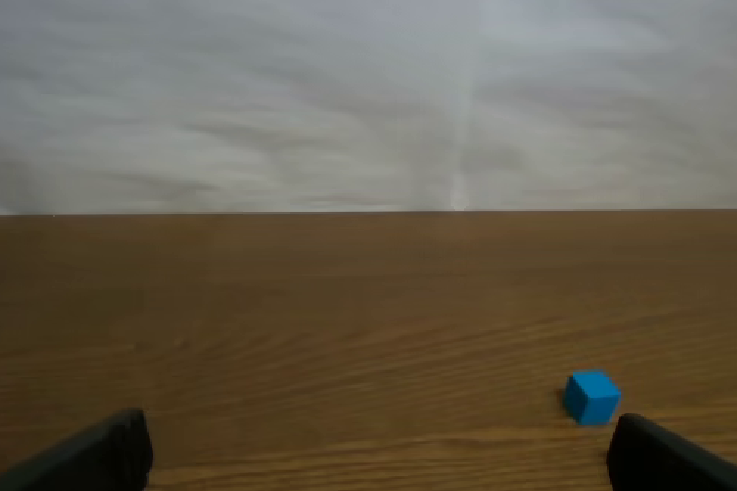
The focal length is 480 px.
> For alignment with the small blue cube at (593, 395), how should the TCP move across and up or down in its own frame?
Right by 142mm, down by 157mm
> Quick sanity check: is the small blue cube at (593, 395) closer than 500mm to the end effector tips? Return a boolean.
True
